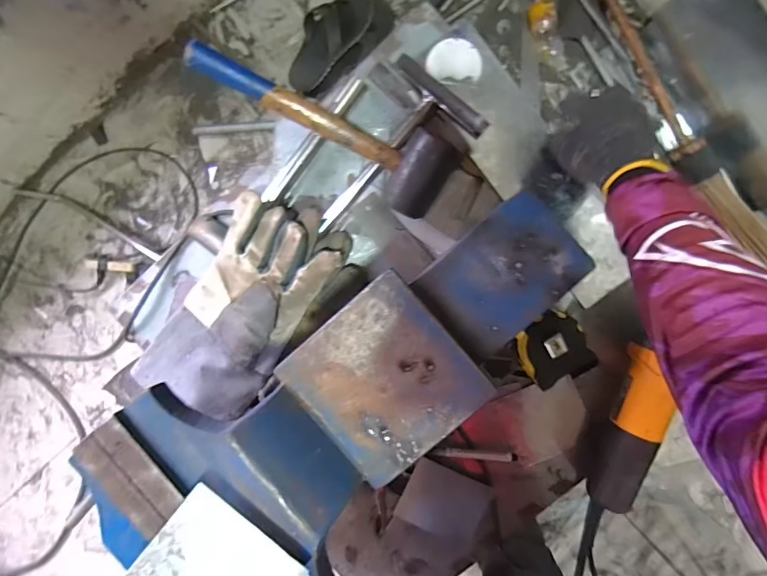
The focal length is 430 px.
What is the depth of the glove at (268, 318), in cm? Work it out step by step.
Opposite edges: (306, 209), (199, 412)
Physical size ≈ 29.2 cm
Size in pixels = sqrt((306 - 199)^2 + (412 - 209)^2) = 229 px
Distance = focal length * physical size / size in pixels = 430 * 29.2 / 229 = 54.8 cm
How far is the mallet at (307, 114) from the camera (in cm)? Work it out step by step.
Opposite edges: (185, 48), (399, 163)
Physical size ≈ 28.2 cm
Size in pixels = sqrt((399 - 185)^2 + (163 - 48)^2) = 243 px
Distance = focal length * physical size / size in pixels = 430 * 28.2 / 243 = 49.9 cm
